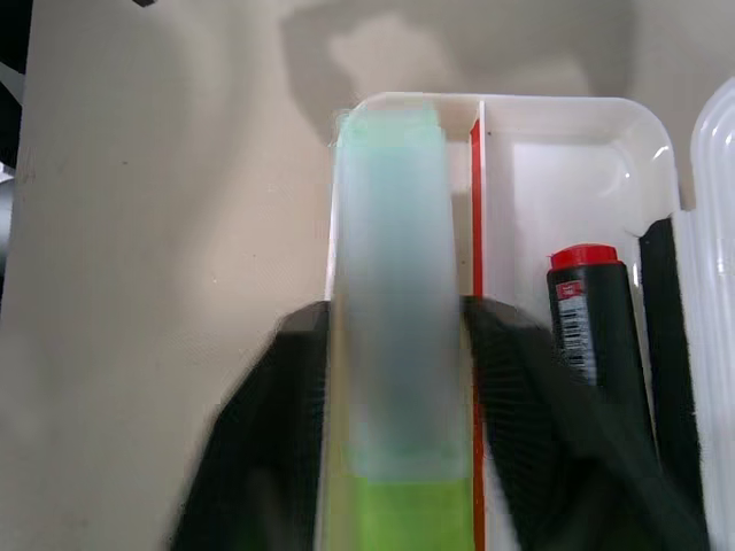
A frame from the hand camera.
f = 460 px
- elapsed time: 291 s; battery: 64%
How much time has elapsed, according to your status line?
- 291 s
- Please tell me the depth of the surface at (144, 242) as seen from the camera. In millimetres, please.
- Approximately 146 millimeters.
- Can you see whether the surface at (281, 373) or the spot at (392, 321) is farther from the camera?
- The spot at (392, 321) is more distant.
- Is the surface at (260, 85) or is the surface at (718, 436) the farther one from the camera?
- the surface at (260, 85)
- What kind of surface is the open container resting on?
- A plain beige surface
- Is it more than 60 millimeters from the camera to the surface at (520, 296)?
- yes
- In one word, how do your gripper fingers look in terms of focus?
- Blurry
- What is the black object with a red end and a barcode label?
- It looks like a marker pen.
